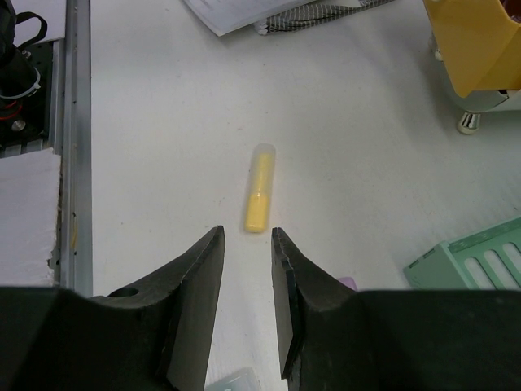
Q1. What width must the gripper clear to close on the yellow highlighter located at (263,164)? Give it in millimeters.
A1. 25 mm

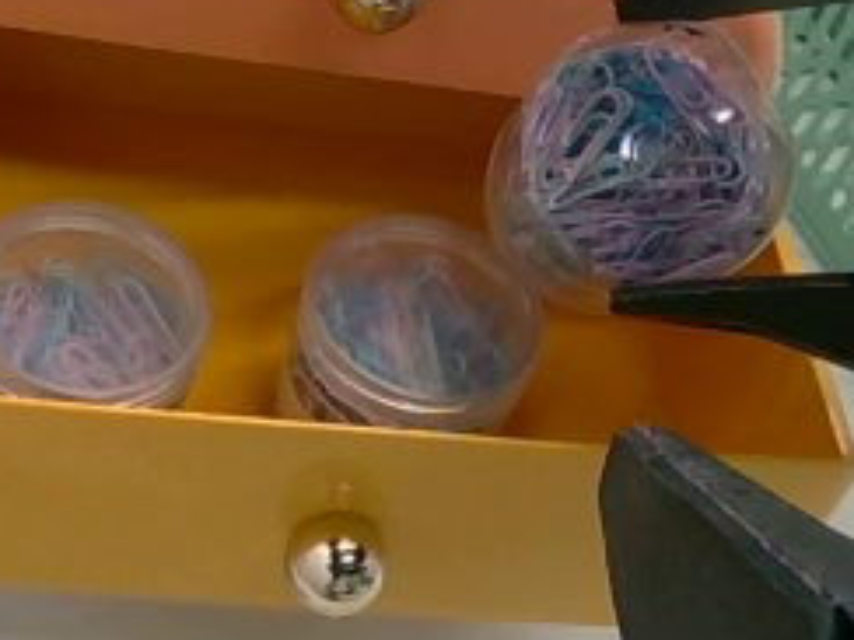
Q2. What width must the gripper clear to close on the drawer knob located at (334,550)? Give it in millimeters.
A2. 21 mm

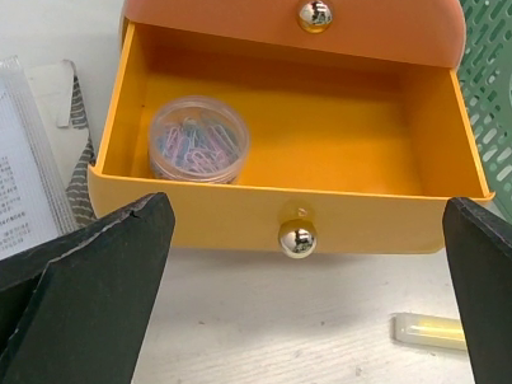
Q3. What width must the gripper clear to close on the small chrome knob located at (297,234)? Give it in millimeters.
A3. 21 mm

